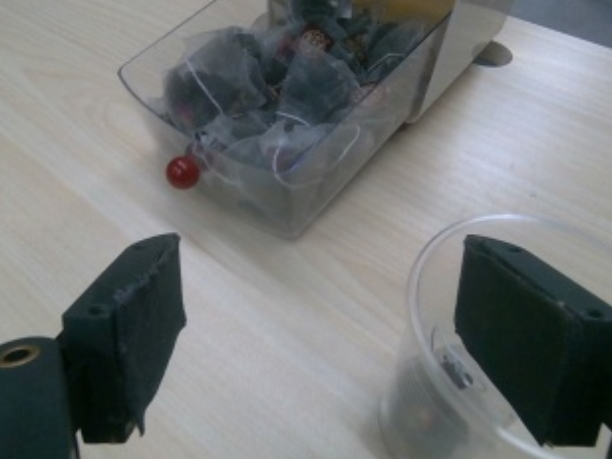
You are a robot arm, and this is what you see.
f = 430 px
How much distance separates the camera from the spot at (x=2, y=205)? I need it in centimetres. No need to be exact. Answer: 24 centimetres
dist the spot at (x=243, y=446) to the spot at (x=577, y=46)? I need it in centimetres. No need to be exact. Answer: 42 centimetres
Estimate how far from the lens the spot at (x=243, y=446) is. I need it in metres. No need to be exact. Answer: 0.17 metres
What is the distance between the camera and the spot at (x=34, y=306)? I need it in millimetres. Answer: 203 millimetres
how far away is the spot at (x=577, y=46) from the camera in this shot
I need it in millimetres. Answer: 393 millimetres
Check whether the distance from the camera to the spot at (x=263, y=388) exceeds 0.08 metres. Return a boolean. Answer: true
